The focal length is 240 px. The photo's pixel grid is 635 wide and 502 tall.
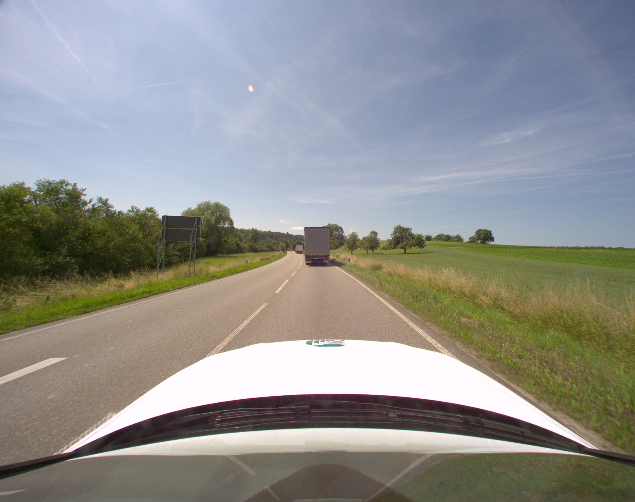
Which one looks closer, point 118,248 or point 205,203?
point 118,248

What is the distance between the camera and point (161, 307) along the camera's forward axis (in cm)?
668

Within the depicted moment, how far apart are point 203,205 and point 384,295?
210 feet

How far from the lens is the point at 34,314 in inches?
216

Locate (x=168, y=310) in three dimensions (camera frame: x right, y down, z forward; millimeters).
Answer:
(-4110, 1602, 6357)

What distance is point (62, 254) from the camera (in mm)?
16336

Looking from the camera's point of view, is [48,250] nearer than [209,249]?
Yes

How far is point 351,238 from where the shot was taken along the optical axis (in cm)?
6054

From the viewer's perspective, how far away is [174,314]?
232 inches

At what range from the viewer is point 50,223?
11.2 meters

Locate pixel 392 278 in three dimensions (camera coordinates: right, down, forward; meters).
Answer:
(3.64, 1.44, 12.22)

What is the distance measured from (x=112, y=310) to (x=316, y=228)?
18418mm

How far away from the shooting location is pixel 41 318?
5501 mm

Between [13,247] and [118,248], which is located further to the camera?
[118,248]

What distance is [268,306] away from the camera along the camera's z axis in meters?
6.77

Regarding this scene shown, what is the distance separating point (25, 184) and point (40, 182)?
1667 mm

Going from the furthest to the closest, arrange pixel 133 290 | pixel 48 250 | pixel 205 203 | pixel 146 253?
pixel 205 203 → pixel 146 253 → pixel 48 250 → pixel 133 290

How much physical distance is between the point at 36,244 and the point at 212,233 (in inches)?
1882

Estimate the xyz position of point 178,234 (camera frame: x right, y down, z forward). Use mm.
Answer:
(-8965, -918, 14811)

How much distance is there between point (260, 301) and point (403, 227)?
189 ft

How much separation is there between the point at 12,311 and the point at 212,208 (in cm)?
5987

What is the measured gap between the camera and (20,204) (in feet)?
36.6

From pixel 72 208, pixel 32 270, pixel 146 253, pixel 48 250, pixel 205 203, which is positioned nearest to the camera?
pixel 32 270
